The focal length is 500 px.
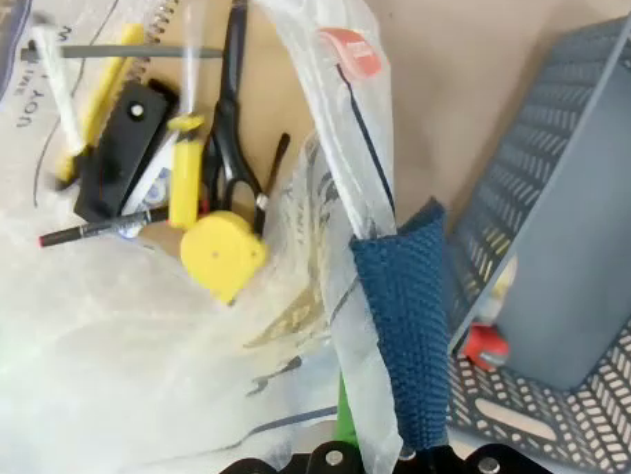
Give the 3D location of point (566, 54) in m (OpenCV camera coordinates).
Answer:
(0.168, -0.125, 0.297)

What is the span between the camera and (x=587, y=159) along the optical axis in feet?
1.201

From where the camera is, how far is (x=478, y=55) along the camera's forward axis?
35.2 cm

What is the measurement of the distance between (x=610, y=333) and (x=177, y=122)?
0.399m

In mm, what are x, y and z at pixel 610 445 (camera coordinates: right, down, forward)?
(250, 170, 348)

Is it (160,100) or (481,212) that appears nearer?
(160,100)

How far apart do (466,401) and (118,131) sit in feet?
1.034

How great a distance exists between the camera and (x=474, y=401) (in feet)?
1.235

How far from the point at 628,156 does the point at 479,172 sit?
13.4cm

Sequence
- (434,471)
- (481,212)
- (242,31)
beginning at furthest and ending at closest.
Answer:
(481,212) → (242,31) → (434,471)

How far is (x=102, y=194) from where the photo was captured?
0.257m

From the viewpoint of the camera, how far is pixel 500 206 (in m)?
0.297

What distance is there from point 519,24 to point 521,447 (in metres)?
0.324

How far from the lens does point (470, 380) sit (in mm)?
400

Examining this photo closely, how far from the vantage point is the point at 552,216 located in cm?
38.1

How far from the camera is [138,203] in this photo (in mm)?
265

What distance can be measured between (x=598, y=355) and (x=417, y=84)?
29.1 cm

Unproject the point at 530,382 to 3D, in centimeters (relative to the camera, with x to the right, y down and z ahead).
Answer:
(20.0, 13.1, 42.5)

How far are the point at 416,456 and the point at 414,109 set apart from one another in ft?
1.012

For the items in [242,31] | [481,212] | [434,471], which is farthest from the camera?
[481,212]

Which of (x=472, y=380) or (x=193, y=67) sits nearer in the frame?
(x=193, y=67)

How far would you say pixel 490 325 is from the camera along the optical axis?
0.409 m

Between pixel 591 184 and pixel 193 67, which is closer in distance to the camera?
pixel 193 67
